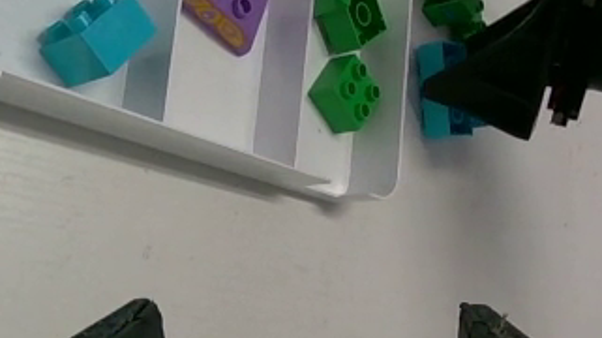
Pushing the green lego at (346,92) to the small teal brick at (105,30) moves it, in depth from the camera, closer
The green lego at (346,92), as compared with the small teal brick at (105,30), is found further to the right in the image.
